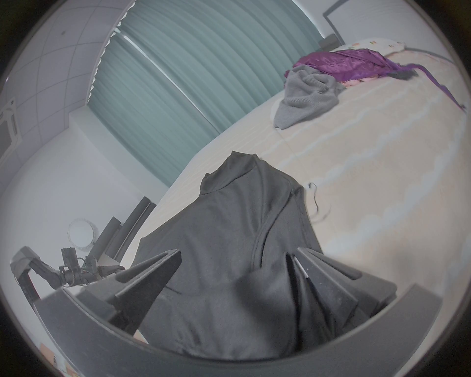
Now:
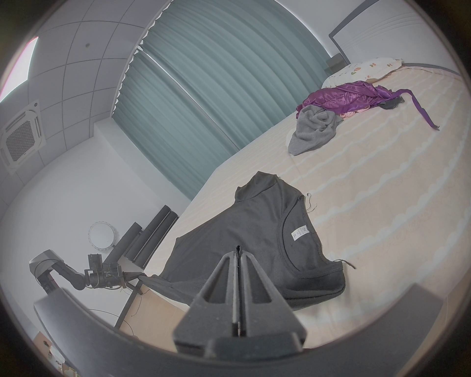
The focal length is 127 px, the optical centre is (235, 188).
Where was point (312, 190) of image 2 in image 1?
[318, 177]
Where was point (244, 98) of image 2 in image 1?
[226, 77]
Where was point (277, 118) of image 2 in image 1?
[263, 100]
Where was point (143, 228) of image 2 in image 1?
[122, 223]
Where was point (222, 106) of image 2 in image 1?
[202, 86]
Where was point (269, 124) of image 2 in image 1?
[255, 106]
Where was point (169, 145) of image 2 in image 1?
[146, 132]
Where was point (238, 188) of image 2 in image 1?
[206, 175]
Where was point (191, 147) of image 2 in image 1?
[170, 133]
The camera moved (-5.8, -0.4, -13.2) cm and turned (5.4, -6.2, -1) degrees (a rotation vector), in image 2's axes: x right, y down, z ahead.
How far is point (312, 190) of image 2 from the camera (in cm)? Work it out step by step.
Match in image 1: (318, 177)
Lens distortion: too large to triangulate
Depth ≈ 26.1 cm
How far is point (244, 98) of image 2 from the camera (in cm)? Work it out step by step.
Match in image 1: (226, 77)
Lens distortion: too large to triangulate
Depth ≈ 138.8 cm
